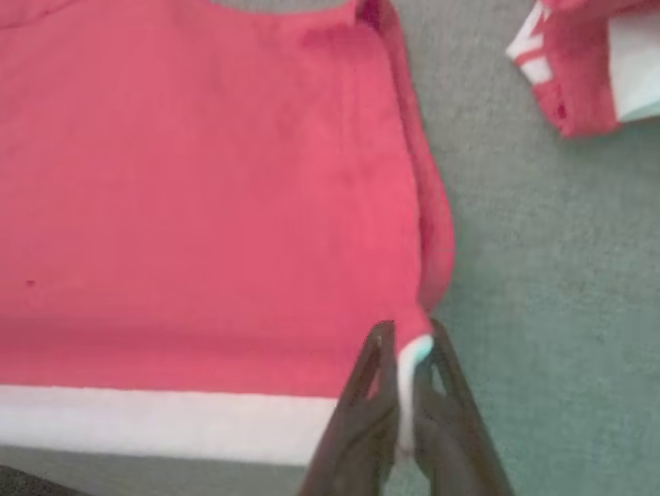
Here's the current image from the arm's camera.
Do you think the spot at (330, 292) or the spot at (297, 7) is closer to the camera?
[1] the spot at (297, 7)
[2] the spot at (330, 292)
2
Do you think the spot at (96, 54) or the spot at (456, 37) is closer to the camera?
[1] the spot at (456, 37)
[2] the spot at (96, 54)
1
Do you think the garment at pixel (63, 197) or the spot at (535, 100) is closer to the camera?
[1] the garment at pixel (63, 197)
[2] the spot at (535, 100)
2
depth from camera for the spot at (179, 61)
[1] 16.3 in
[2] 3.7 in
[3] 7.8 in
3
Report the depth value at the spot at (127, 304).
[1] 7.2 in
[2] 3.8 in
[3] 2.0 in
1
